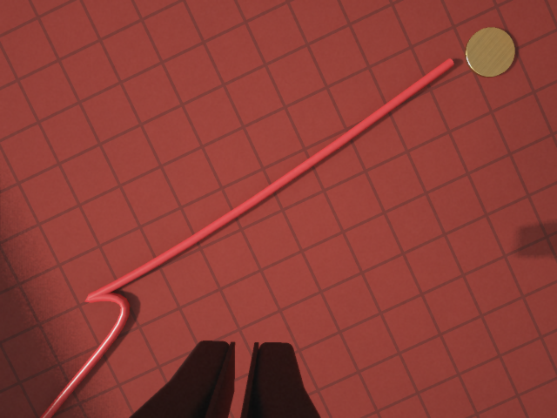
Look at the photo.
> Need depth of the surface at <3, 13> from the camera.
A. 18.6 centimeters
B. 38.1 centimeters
A
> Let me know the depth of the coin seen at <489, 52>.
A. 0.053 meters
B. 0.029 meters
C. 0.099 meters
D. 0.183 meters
D
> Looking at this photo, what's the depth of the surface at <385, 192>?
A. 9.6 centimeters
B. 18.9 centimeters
B
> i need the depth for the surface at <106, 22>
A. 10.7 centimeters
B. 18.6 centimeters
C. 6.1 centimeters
B
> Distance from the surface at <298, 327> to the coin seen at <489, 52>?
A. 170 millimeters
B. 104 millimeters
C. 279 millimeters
A
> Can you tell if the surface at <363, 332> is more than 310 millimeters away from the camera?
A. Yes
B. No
B
